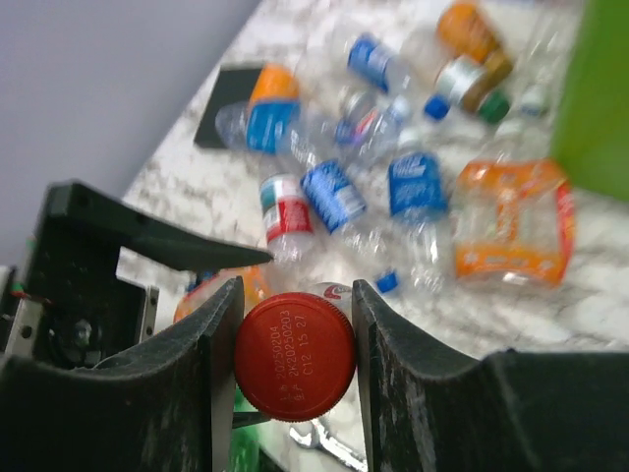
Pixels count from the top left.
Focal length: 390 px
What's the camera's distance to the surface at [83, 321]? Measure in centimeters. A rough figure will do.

About 21 cm

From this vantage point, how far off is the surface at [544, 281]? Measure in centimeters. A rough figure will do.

About 36 cm

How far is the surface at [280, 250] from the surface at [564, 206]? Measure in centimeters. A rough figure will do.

About 31 cm

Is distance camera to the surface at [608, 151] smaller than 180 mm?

No

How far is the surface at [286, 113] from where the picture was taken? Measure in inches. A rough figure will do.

About 21 in

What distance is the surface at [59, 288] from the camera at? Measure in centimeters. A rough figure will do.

About 19 cm

